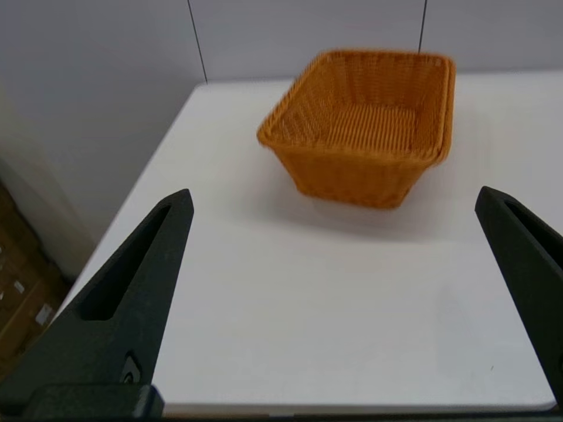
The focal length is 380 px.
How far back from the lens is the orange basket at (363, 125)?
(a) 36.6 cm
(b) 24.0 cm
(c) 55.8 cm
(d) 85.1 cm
c
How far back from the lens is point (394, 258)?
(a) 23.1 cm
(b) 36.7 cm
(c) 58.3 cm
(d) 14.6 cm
b
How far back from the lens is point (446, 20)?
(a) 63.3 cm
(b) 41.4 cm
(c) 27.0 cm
a
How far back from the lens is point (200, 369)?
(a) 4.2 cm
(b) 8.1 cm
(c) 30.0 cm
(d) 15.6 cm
c
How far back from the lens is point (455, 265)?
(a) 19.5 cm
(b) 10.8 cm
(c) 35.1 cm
c
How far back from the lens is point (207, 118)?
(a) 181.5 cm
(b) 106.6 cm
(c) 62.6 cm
c
